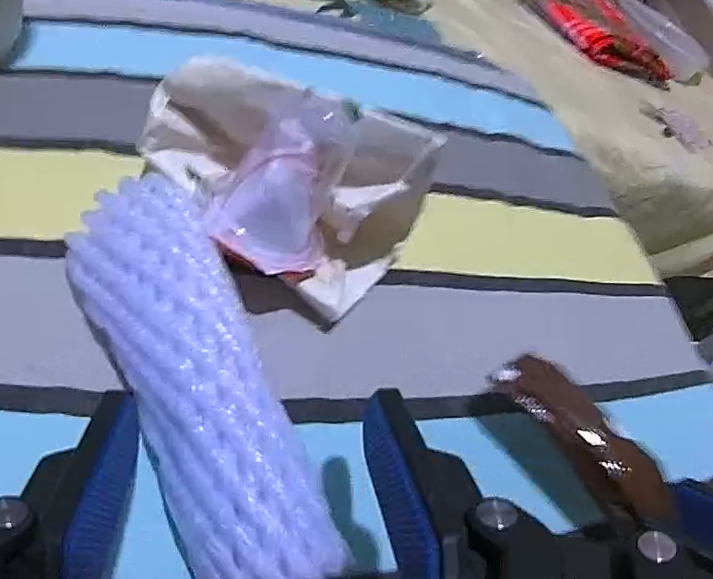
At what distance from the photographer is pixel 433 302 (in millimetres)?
202

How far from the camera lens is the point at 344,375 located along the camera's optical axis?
16.9cm

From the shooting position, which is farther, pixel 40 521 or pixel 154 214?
pixel 154 214

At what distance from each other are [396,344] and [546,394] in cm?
5.1

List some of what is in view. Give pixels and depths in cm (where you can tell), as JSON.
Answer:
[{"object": "white foam net sleeve", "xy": [190, 387]}, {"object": "pinkish plastic film", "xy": [301, 185]}, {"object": "red plaid cloth", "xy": [569, 0], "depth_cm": 80.7}]

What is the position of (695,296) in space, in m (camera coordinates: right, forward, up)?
(0.694, 1.008, -0.023)

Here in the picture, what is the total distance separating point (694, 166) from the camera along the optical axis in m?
0.66

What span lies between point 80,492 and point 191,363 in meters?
0.06

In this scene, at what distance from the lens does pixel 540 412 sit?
6.35 inches

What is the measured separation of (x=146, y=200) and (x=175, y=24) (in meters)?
0.16

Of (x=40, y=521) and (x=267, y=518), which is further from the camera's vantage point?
(x=267, y=518)

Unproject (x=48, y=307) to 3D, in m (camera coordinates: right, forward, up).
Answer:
(-0.086, 0.143, -0.006)

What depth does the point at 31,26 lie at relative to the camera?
224 mm

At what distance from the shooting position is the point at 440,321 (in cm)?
19.7

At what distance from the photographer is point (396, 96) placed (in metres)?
0.29

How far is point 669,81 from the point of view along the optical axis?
2.977 ft

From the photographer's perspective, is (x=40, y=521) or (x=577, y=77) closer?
(x=40, y=521)

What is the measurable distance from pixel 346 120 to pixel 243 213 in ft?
0.13
